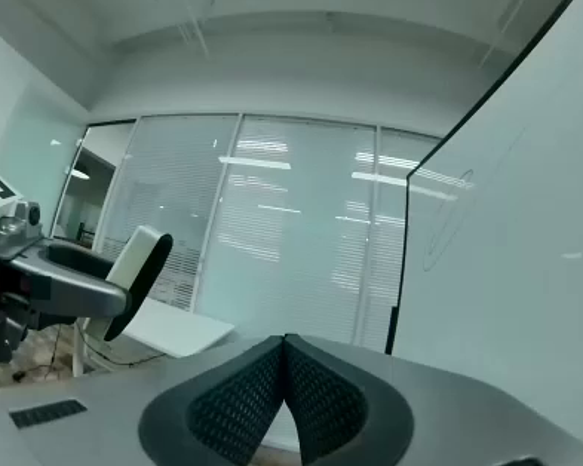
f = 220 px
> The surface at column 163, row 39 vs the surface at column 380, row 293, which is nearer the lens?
the surface at column 380, row 293
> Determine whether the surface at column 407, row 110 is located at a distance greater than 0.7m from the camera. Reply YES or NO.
YES
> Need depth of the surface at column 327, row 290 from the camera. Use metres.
1.44m
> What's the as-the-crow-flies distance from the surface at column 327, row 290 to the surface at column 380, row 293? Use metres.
0.35m
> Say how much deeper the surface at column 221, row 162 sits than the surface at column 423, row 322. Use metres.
1.05m
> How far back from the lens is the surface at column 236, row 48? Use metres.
2.00m
